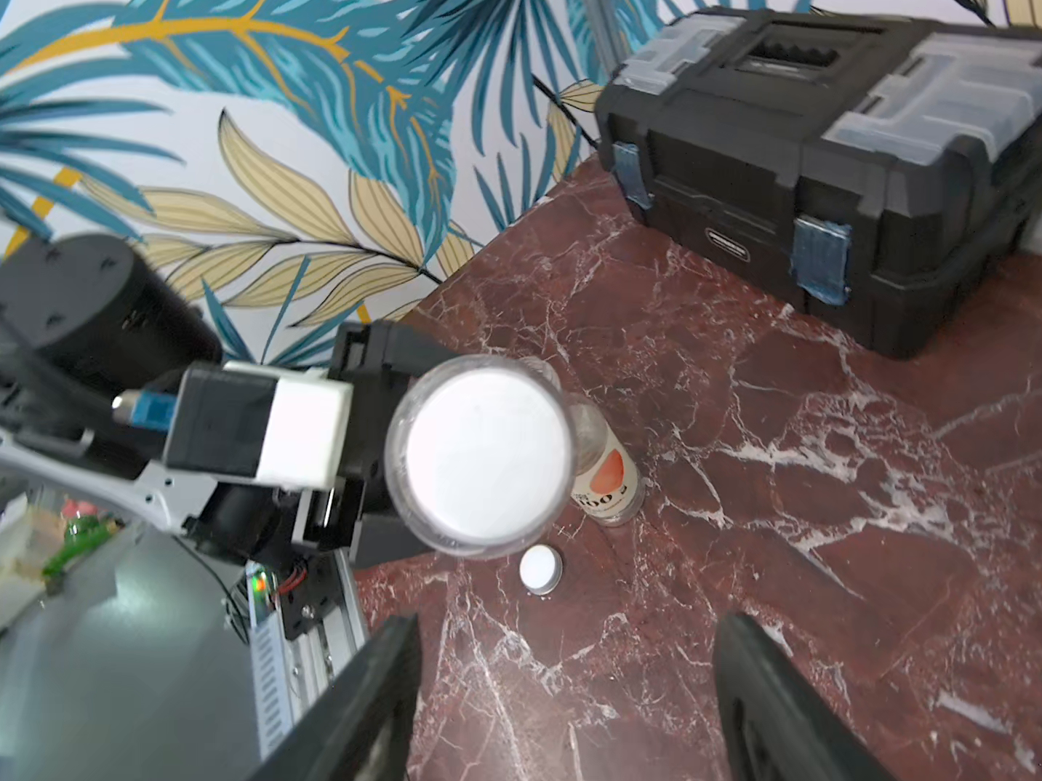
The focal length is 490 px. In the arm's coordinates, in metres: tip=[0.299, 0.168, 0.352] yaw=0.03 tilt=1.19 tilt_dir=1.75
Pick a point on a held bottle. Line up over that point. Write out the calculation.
Held bottle: pixel (475, 545)
Going straight down, the gripper lands at: (724, 757)
Gap right in the picture ≈ -0.022 m
Gap up in the picture ≈ 0.019 m
Picture right, in the arm's axes = (cos(yaw), sin(yaw)) = (cos(0.03), sin(0.03)) = (1.000, 0.030)
Picture up, in the arm's axes = (-sin(yaw), cos(yaw)) = (-0.030, 1.000)
Move = gap right × picture right + gap up × picture up = -0.022 × (1.000, 0.030) + 0.019 × (-0.030, 1.000) = (-0.023, 0.018) m
New position = tip + move = (0.299, 0.168) + (-0.023, 0.018) = (0.276, 0.186) m
Length of the move = √((-0.023)² + 0.018²) = 0.029 m
Lined up to begin with (within 0.02 m)? 0.029 ≥ 0.02, so no
